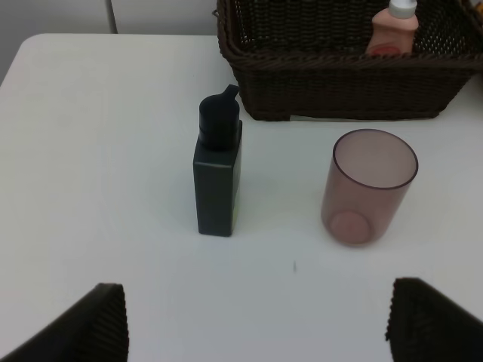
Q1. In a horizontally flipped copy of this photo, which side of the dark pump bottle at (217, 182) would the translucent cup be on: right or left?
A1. left

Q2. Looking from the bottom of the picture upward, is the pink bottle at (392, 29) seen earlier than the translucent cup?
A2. no

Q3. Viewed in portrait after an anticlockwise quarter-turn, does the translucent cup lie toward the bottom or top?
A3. top

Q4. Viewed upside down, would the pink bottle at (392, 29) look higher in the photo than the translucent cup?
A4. no

